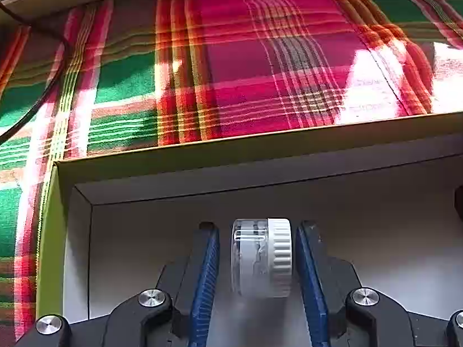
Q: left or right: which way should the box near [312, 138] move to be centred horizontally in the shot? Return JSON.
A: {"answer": "left"}
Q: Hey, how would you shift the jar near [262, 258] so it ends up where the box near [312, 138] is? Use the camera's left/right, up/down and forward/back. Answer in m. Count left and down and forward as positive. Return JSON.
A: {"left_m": -0.018, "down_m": -0.036, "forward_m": 0.020}
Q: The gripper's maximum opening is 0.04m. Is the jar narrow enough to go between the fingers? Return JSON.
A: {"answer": true}
